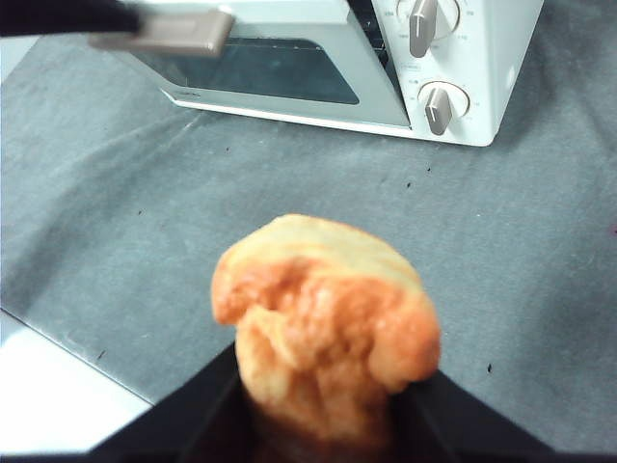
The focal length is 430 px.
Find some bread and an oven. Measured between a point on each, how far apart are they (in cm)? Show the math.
Bread: pixel (323, 313), depth ≈ 7.5 cm
Oven: pixel (464, 88), depth ≈ 29.3 cm
Difference in the image plane ≈ 14.7 cm
Depth difference = 29.3 - 7.5 = 21.8 cm
Distance = √(difference in the image plane² + depth difference²) = √(14.7² + 21.8²) = 26.3 cm
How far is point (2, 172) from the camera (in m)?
0.629
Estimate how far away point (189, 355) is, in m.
0.386
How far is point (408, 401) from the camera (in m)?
0.083
